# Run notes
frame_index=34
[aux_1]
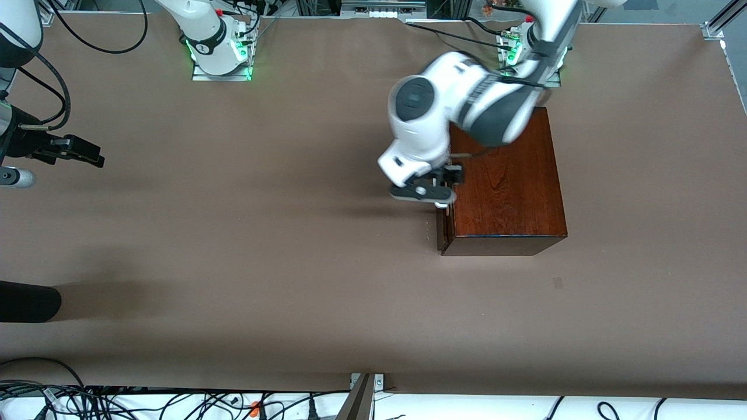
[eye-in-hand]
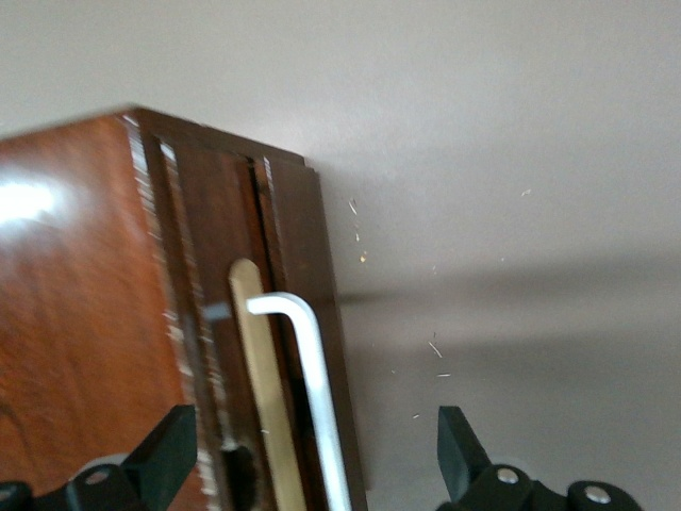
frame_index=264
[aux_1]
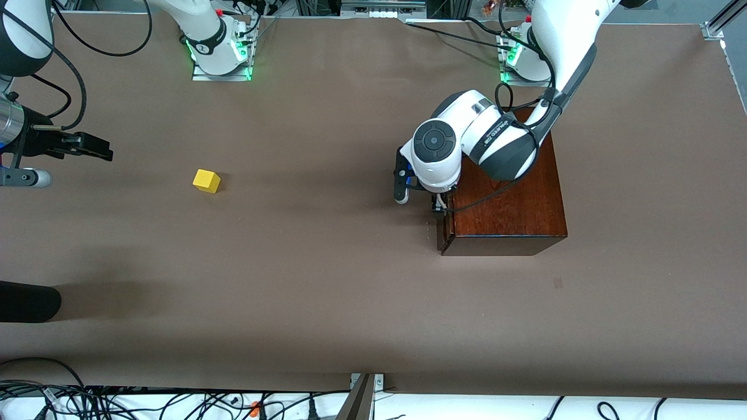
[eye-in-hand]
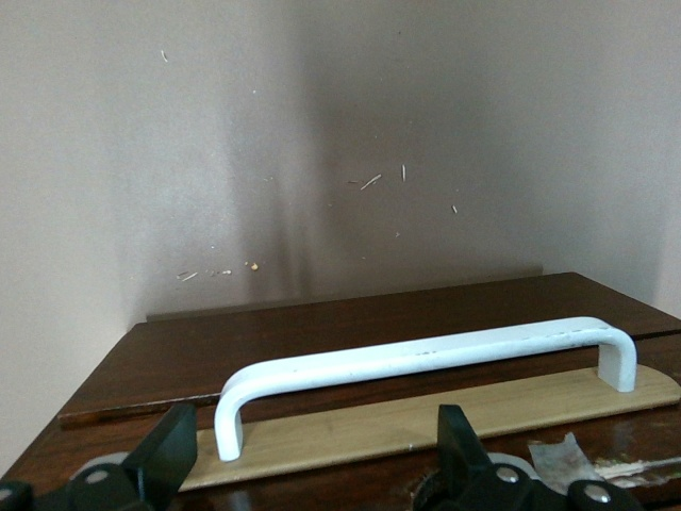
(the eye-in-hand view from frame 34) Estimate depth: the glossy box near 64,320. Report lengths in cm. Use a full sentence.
The camera sees the glossy box near 64,320 at a depth of 17.6 centimetres.

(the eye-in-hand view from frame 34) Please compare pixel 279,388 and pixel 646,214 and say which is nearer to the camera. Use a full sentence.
Of pixel 279,388 and pixel 646,214, the camera is closer to pixel 279,388.

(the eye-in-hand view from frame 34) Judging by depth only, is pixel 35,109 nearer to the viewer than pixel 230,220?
No

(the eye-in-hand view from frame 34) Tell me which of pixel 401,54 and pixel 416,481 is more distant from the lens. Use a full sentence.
Comparing pixel 416,481 and pixel 401,54, the more distant object is pixel 416,481.

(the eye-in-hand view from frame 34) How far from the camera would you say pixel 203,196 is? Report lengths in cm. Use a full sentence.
The z-distance from the camera to pixel 203,196 is 18.6 centimetres.

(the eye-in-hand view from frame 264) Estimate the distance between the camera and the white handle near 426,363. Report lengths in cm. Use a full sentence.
The white handle near 426,363 sits 15.4 centimetres from the camera.

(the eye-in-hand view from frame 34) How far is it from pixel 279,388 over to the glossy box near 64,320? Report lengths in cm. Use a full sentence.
The distance from pixel 279,388 to the glossy box near 64,320 is 10.7 centimetres.

